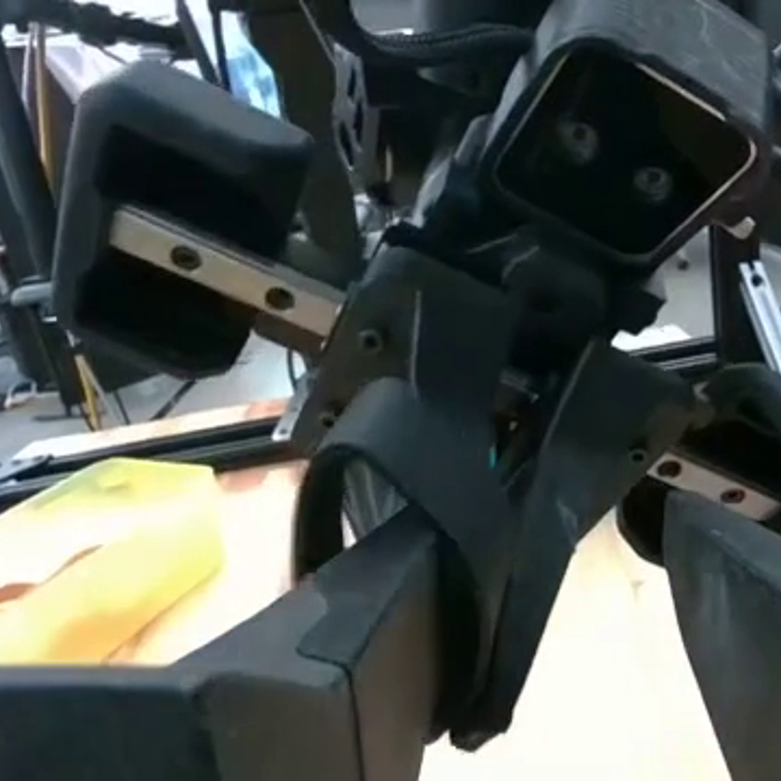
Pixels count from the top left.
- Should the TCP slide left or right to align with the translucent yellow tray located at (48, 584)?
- Left.
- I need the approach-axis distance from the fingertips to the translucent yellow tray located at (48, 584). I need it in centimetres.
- Around 23.5 centimetres.
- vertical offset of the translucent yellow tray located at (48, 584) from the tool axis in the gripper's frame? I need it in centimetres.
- Down: 17.8 centimetres.
